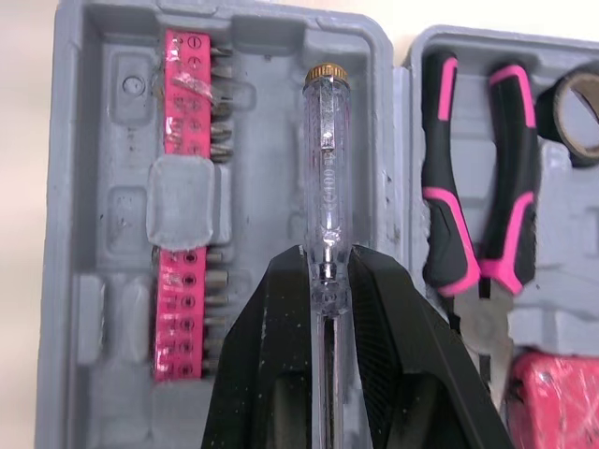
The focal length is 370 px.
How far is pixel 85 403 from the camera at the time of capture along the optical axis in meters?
0.12

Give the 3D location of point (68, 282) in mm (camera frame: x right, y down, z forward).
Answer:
(-74, 18, 117)

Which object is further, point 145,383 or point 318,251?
point 145,383

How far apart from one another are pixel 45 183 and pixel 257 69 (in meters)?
0.09

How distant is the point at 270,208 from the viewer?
14.4cm

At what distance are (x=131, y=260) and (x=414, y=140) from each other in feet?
0.38

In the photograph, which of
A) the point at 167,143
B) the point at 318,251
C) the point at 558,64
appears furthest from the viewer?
the point at 558,64

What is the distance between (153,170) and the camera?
0.407ft

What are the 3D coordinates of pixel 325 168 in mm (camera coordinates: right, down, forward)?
(7, -17, 105)

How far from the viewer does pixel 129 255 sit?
0.14 metres

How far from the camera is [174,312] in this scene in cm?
12.5

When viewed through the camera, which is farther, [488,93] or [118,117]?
[488,93]

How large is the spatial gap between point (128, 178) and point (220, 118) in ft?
0.14

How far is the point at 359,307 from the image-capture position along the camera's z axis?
8.4 centimetres

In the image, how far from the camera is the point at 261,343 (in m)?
0.06

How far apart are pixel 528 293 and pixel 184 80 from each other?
165mm

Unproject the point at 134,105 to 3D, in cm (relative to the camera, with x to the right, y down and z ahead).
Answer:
(-6.3, -4.7, 14.0)

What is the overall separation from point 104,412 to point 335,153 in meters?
0.12

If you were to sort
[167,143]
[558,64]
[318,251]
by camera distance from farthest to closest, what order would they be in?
[558,64] > [167,143] > [318,251]

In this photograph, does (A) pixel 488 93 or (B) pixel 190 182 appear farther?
(A) pixel 488 93

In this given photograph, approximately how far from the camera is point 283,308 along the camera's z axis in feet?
0.22

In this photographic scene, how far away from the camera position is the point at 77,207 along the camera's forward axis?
120 millimetres

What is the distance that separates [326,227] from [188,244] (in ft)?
0.17
